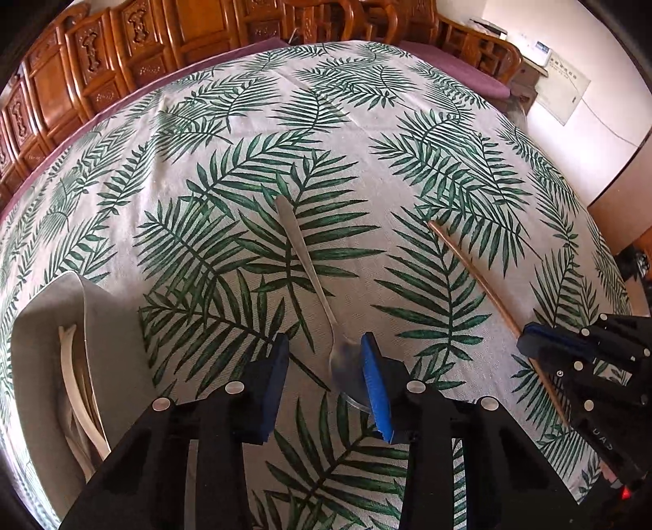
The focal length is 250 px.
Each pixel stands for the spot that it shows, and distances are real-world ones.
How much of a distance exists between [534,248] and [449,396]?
0.501 feet

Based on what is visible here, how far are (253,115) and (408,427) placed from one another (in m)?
0.28

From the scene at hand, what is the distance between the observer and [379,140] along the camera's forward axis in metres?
0.20

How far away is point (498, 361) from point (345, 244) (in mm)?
126

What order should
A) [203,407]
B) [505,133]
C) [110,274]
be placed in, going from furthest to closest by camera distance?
[505,133]
[110,274]
[203,407]

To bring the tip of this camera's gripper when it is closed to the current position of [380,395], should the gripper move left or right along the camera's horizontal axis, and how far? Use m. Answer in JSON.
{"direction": "right", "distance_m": 0.020}

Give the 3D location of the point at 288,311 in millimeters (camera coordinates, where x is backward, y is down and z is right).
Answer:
(-136, 19, -20)

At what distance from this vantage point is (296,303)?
138mm

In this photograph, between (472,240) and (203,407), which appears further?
(472,240)

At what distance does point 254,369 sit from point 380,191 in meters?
0.14

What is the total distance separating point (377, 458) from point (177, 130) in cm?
34.1

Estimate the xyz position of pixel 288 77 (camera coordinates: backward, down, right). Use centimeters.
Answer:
(-25.8, -27.2, -5.1)

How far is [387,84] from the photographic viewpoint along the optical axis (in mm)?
258

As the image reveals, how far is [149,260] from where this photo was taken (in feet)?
0.48

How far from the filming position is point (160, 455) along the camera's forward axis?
4.5 cm

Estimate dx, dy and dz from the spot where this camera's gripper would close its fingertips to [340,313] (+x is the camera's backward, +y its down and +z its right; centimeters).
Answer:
(-0.6, -1.5, 0.8)

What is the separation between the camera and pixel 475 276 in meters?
0.15

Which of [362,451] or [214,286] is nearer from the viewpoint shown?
[362,451]

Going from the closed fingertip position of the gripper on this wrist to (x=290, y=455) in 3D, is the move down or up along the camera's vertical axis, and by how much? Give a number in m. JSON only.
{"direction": "down", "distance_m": 0.057}

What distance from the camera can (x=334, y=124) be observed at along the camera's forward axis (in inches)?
8.14

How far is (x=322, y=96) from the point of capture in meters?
0.23

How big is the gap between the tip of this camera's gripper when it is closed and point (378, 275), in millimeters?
50

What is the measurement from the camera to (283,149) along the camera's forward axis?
0.19 metres

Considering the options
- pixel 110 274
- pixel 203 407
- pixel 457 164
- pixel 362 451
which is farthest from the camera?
pixel 457 164

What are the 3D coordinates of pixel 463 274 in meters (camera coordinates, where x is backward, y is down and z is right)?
(-0.149, -0.002, 0.091)

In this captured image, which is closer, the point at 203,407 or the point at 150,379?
the point at 203,407

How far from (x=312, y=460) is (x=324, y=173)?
18.8cm
